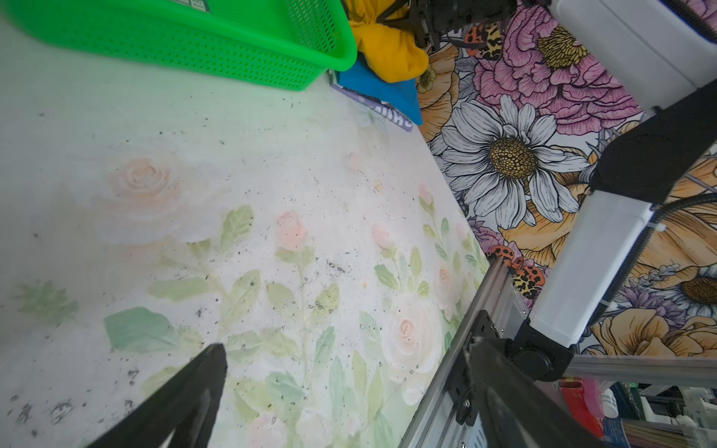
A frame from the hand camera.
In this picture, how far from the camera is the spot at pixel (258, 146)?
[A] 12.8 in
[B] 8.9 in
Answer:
A
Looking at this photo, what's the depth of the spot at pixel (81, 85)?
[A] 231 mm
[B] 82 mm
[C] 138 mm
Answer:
A
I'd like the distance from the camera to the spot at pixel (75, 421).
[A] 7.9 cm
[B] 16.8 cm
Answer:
B
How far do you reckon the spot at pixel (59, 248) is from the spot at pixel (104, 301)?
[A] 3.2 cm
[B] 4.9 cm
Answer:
B
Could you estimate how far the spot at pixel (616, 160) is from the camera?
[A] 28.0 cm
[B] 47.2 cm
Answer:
A
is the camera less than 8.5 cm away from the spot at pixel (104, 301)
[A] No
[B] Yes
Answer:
A
